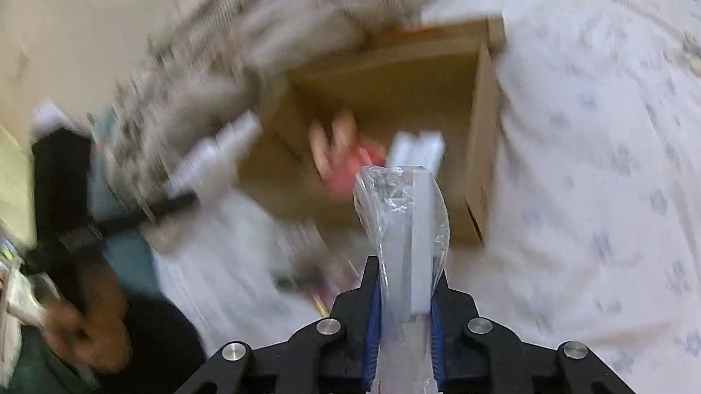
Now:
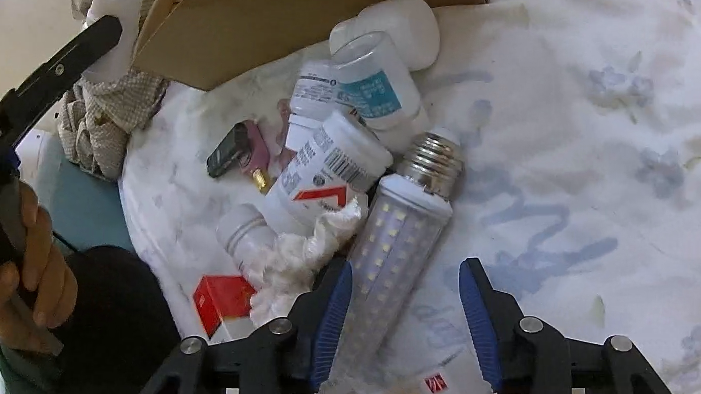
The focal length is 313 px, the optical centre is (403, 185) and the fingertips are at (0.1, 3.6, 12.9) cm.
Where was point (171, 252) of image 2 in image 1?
[213, 319]
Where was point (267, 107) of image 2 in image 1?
[329, 257]
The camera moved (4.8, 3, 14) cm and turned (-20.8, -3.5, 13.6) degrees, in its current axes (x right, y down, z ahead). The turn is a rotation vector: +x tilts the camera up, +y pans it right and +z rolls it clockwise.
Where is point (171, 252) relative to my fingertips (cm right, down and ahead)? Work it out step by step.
Match in image 1: (213, 319)
Lens distortion: too large to triangulate
Estimated depth ≈ 24.9 cm
Right of the camera ≈ -23.8 cm
Down from the camera ≈ 6.9 cm
Offset = (right, down, depth) - fingertips = (-23.8, 6.9, 24.9) - (0.1, 3.6, 12.9) = (-23.9, 3.3, 12.0) cm
Between the fingers? no
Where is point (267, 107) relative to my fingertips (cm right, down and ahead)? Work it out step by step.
Match in image 1: (329, 257)
Lens distortion: too large to triangulate
Estimated depth ≈ 19.6 cm
Right of the camera ≈ -9.4 cm
Down from the camera ≈ -5.4 cm
Offset = (right, down, depth) - fingertips = (-9.4, -5.4, 19.6) - (0.1, 3.6, 12.9) = (-9.5, -9.0, 6.7) cm
Between the fingers? no
